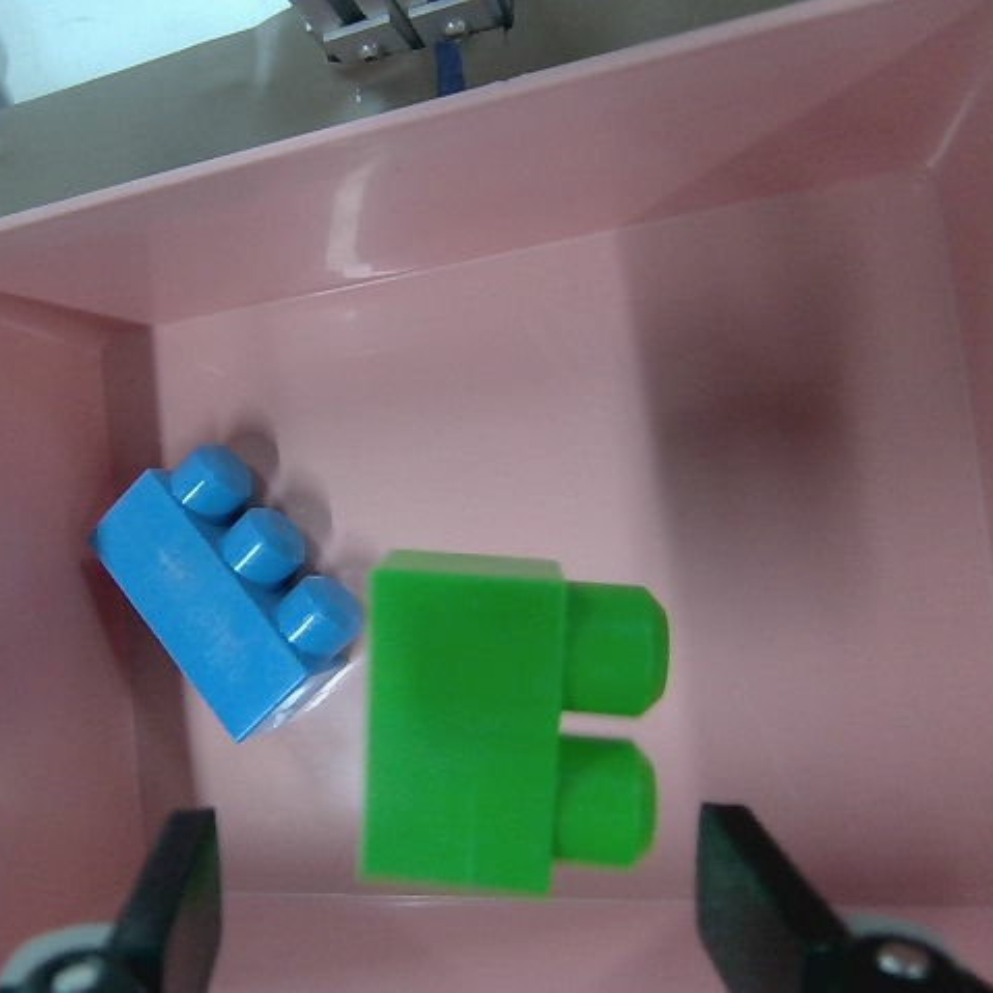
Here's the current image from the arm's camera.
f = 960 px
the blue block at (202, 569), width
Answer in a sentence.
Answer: The breadth of the blue block at (202, 569) is about 6.1 cm.
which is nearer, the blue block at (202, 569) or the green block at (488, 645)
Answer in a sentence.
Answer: Measured from the camera, the closer of the blue block at (202, 569) and the green block at (488, 645) is the green block.
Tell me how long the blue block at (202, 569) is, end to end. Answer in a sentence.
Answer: The real-world length of the blue block at (202, 569) comes to approximately 9.7 cm.
